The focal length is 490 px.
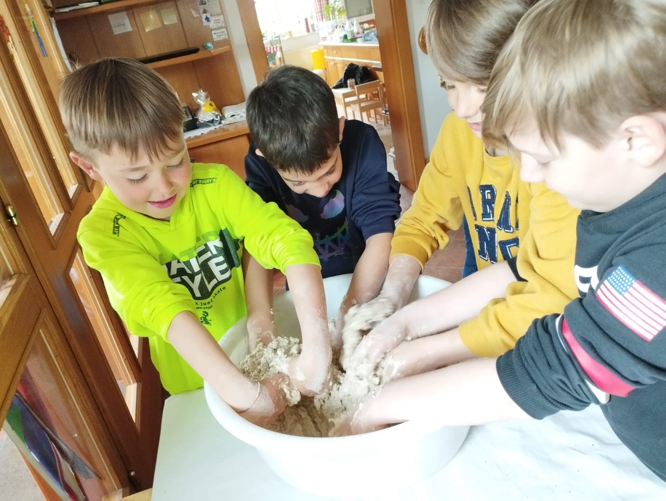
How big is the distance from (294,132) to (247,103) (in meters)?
0.16

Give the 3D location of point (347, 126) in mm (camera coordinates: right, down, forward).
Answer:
(35, -296, 1170)

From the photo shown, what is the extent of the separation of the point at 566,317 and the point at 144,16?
2654mm

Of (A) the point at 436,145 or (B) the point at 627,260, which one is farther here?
(A) the point at 436,145

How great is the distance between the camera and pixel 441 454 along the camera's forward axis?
23.6 inches

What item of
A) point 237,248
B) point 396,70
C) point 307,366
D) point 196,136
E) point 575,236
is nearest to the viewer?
point 575,236

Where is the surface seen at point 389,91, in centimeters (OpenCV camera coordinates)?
(35, -98, 302)

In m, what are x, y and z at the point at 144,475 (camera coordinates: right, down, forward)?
(-0.43, 0.52, 1.13)

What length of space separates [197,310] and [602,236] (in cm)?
73

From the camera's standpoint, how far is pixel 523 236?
885mm

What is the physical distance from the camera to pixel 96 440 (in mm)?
990

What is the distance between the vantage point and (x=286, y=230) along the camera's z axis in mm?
887

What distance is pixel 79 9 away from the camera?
2238 mm

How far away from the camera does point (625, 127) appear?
440 millimetres

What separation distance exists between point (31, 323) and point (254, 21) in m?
2.22

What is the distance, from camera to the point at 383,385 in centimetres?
69

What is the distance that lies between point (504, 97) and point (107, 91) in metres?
0.61

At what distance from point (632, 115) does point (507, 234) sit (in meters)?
0.50

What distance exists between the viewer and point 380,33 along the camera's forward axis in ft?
9.52

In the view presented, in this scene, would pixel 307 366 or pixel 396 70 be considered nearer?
pixel 307 366

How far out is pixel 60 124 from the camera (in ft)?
4.74

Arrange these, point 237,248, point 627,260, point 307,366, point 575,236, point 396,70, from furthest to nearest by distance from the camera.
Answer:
point 396,70 > point 237,248 > point 307,366 > point 575,236 > point 627,260

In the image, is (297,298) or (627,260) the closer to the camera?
(627,260)
